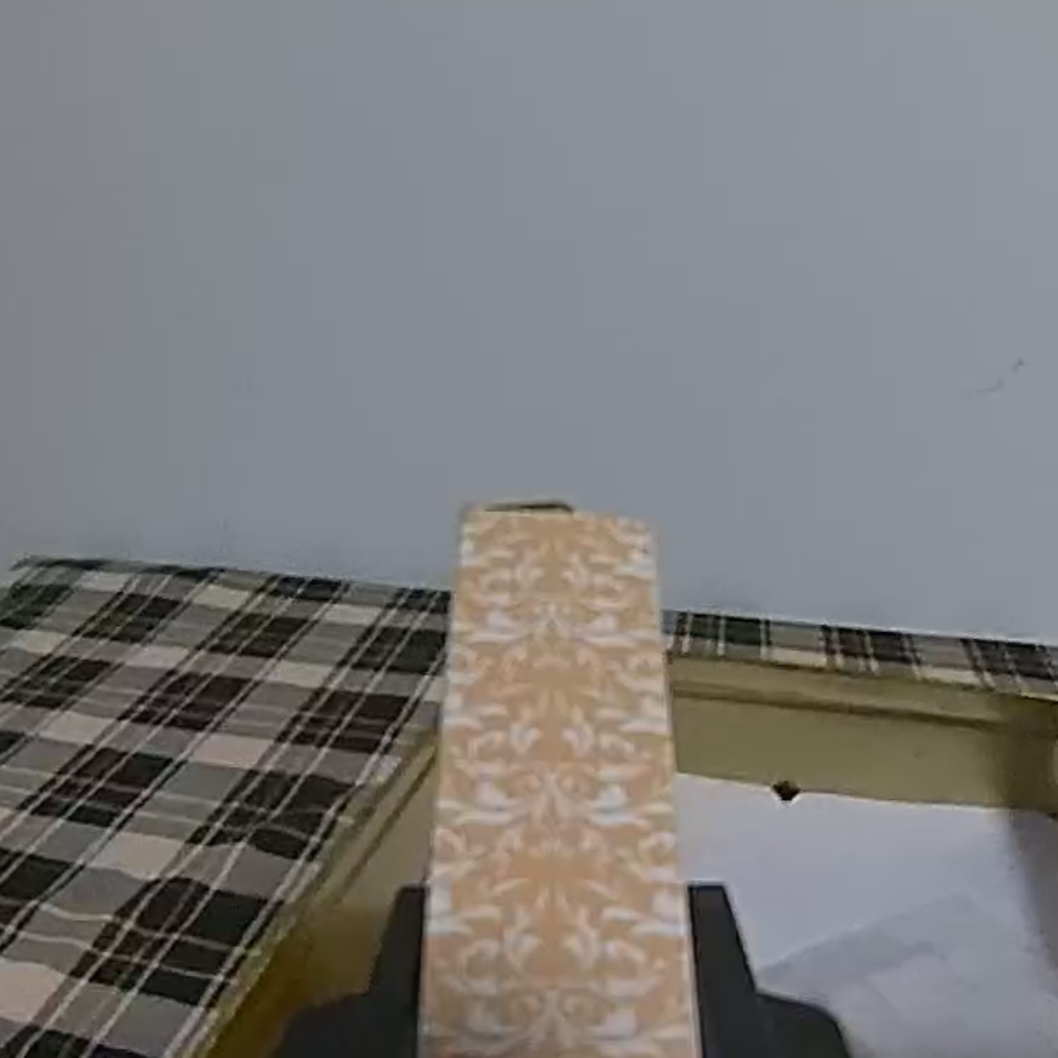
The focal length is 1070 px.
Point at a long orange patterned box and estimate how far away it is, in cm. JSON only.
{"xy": [555, 1003], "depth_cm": 9.0}
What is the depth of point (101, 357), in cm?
50.4
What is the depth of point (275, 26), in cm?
42.8
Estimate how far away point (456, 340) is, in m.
0.476
